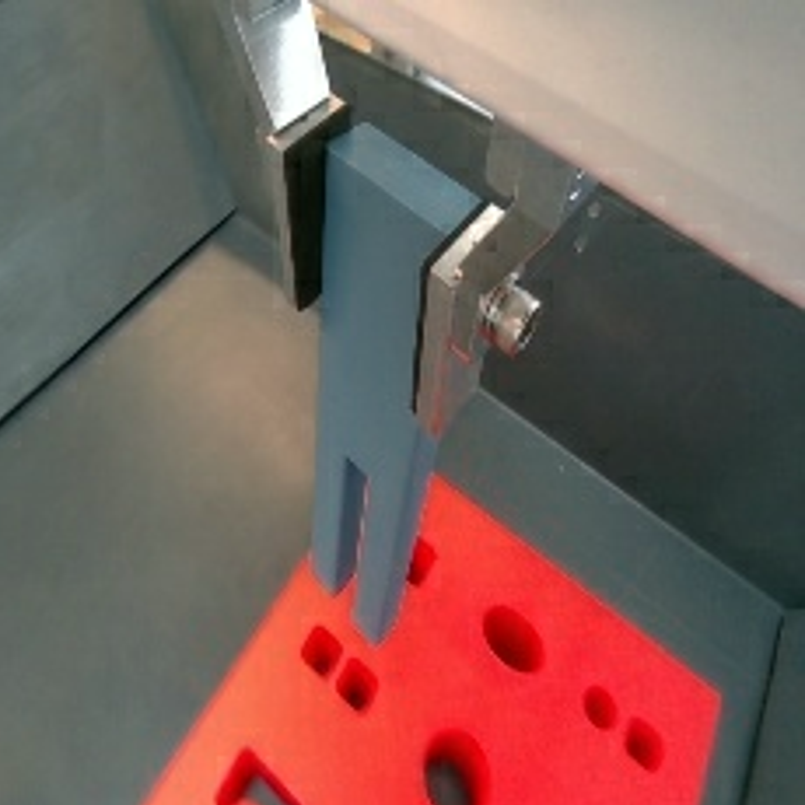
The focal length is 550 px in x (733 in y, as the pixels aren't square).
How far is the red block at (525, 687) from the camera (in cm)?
30.9
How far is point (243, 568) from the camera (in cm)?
38.3
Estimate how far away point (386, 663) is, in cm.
30.7
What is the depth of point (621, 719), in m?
0.298
